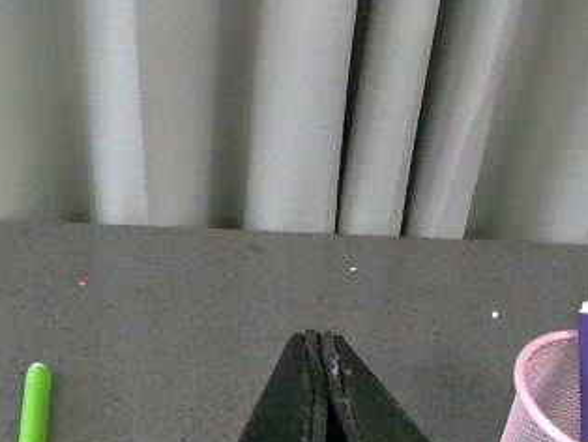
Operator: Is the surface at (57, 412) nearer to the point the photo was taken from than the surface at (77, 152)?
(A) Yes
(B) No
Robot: (A)
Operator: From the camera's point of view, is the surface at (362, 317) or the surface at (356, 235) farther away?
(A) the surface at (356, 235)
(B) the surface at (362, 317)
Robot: (A)
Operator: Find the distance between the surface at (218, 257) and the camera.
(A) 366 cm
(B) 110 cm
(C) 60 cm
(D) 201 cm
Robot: (C)
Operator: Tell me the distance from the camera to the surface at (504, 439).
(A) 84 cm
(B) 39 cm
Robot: (B)
